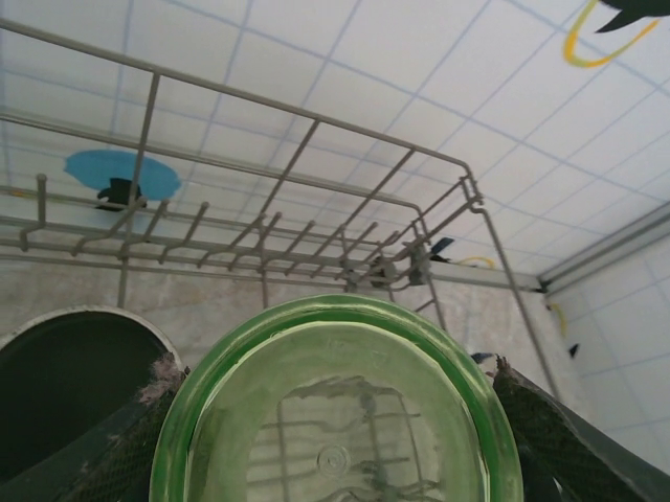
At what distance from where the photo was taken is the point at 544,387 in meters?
0.515

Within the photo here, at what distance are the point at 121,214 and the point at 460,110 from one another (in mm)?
312

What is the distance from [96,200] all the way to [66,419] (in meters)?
0.254

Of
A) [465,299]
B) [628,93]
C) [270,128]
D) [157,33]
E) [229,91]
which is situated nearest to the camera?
[157,33]

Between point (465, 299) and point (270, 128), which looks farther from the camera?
point (465, 299)

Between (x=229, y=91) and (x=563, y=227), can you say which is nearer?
(x=229, y=91)

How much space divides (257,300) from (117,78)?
0.685 ft

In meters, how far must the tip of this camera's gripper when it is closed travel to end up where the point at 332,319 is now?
0.017

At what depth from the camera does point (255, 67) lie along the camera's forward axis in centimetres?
28.4

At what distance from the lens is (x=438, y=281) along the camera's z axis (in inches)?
20.66

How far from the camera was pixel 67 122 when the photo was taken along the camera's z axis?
0.295 meters

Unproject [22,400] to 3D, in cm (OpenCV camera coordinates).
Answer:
(-11.7, 5.5, 15.3)

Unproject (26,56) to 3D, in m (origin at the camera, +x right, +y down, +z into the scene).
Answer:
(-0.191, -0.122, 0.252)

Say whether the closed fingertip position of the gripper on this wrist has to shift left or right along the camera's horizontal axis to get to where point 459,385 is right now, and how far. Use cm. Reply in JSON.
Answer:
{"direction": "right", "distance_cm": 2.7}

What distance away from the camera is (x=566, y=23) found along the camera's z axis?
0.291m

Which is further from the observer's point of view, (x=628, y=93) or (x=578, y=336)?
(x=578, y=336)

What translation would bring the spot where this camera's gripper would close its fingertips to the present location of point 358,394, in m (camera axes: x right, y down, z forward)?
(0.005, 0.001, 0.001)

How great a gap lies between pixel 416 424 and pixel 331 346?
2.6cm

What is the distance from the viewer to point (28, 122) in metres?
0.283

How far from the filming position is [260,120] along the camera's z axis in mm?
323

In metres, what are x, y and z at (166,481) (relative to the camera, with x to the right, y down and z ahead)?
(-0.031, 0.043, 0.076)

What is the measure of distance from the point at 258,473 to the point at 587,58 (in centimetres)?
37.6

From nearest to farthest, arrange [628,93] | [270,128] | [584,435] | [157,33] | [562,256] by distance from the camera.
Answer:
[584,435]
[157,33]
[270,128]
[628,93]
[562,256]

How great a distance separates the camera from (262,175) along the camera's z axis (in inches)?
13.66

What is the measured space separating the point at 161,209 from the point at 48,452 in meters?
0.249

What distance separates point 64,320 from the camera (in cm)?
16.6

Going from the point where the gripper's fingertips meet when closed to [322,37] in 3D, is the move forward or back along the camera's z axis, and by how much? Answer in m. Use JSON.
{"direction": "forward", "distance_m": 0.177}
